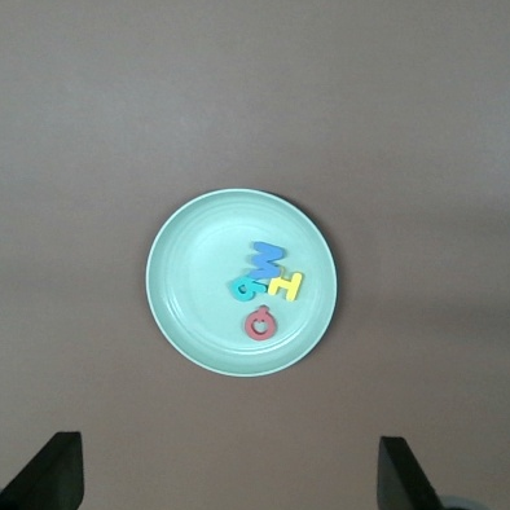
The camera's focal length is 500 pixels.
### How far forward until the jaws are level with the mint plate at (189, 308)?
About 0.387 m.

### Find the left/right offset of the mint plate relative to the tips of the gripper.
Should be 0.071 m to the left.

